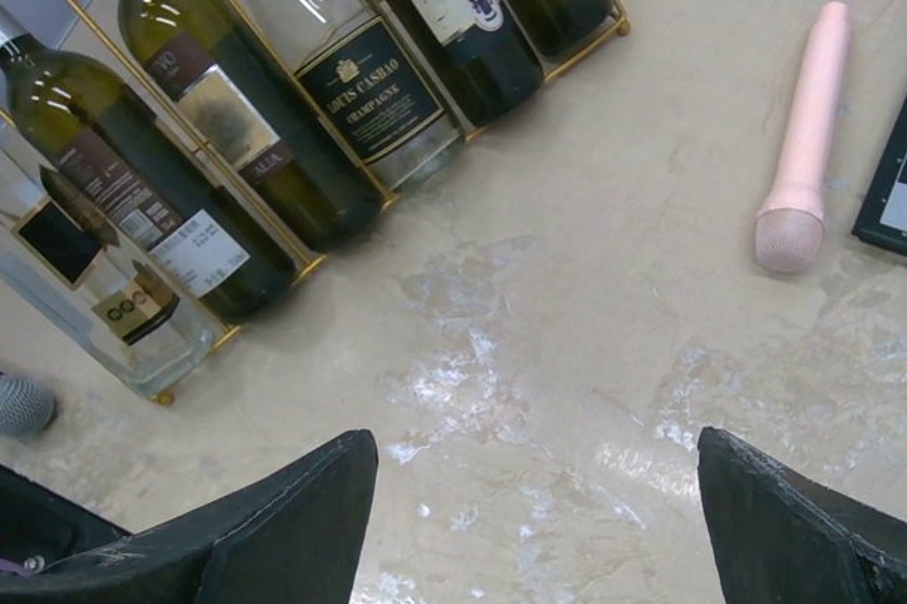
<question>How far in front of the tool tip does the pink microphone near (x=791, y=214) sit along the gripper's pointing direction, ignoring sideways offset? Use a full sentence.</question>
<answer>The pink microphone near (x=791, y=214) lies ahead of the gripper tips, along the gripper axis, by 11.6 in.</answer>
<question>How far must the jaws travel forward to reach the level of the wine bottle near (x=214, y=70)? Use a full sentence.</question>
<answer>To be level with the wine bottle near (x=214, y=70), the gripper must still advance 14.0 in.</answer>
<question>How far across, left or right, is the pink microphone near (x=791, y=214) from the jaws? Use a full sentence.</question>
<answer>The horizontal offset in the image from the tool tip to the pink microphone near (x=791, y=214) is 7.0 in to the right.</answer>
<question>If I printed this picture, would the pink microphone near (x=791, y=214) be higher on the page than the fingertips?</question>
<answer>Yes.</answer>
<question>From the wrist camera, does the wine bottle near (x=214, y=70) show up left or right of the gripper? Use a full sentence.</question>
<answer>Aligning the TCP with the wine bottle near (x=214, y=70) requires a shift to the left.</answer>
